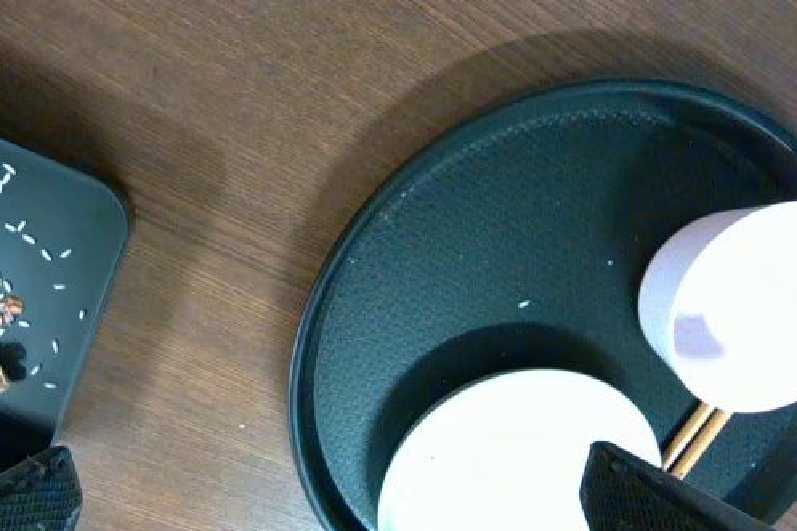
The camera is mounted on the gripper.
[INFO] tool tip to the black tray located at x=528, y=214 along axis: 224 millimetres
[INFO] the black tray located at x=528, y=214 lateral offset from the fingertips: 113 millimetres to the right
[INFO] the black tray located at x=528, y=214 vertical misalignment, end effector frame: 22 millimetres down
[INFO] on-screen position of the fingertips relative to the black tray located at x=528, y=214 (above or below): below
